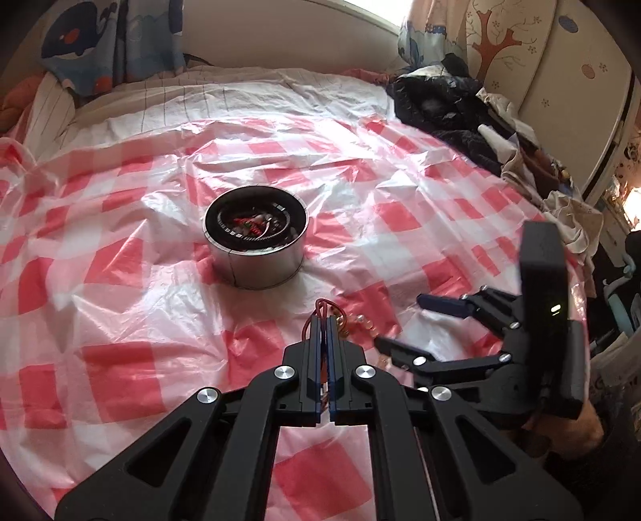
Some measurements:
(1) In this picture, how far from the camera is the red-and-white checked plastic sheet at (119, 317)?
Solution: Approximately 5.4 inches
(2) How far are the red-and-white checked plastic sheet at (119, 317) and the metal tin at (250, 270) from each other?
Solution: Approximately 4.7 inches
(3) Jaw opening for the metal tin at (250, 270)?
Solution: Approximately 3.6 inches
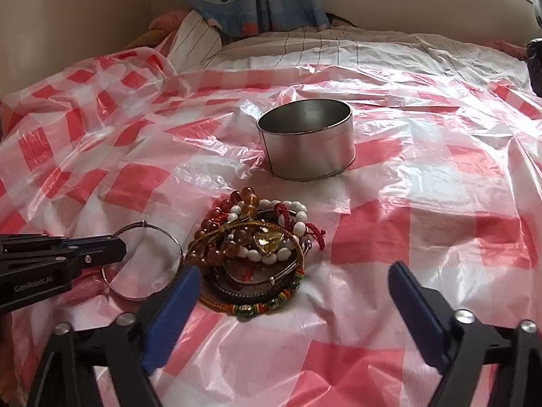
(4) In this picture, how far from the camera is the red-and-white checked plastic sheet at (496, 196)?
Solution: Approximately 7.0 inches
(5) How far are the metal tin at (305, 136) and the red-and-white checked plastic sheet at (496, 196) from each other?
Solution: Approximately 7.3 inches
